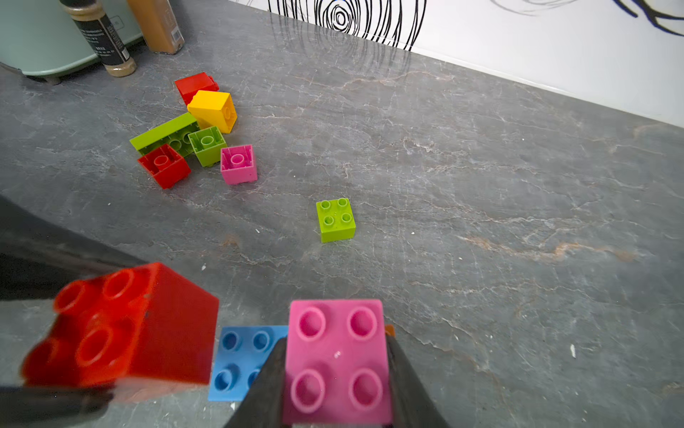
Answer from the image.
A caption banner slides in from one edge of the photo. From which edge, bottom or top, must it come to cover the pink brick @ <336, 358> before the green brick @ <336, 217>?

bottom

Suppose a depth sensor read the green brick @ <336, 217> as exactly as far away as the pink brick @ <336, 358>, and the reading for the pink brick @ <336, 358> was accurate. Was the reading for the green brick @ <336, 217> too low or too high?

too low

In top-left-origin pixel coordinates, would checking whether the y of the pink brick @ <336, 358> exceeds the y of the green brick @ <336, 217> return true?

yes

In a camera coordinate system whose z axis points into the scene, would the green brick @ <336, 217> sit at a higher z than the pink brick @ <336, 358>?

yes

